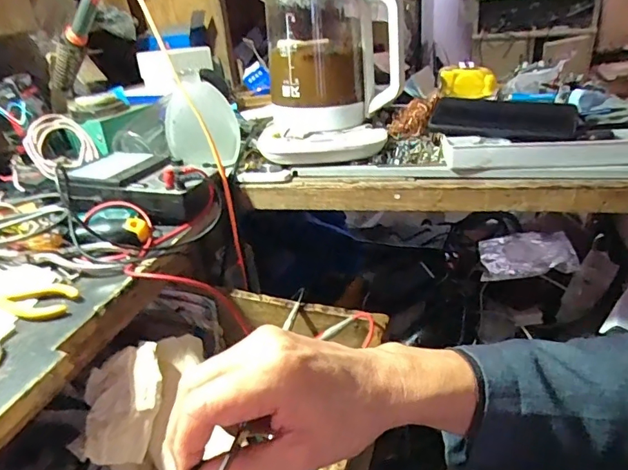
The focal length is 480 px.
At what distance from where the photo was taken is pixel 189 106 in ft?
1.95

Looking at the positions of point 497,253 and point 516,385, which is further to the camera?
point 497,253

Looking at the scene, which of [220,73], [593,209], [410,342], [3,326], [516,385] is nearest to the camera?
[516,385]

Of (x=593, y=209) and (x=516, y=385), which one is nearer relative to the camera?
(x=516, y=385)

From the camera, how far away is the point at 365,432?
0.908 feet

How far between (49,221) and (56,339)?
0.662ft

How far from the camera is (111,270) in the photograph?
1.502 feet

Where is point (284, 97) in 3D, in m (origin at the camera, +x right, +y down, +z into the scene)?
(-0.041, -0.186, 0.650)

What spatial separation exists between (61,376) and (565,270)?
26.09 inches

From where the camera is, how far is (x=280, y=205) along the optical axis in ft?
1.98

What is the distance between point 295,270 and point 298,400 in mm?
660

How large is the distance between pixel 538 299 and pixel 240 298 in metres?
0.53

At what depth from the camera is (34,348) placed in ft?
1.22

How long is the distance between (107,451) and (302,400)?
0.769 ft

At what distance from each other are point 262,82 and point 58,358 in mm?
606

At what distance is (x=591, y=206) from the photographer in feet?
1.67

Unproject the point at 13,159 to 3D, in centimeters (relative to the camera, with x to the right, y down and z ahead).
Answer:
(-41.7, -10.5, 66.7)

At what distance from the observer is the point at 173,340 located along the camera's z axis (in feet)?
1.54

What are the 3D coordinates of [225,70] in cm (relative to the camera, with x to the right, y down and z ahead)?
(-20.5, -38.0, 110.9)

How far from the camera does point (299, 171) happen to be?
0.60 meters

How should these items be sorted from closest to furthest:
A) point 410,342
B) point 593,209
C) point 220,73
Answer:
point 593,209 < point 410,342 < point 220,73

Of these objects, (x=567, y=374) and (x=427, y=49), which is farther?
(x=427, y=49)

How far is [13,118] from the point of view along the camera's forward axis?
649mm
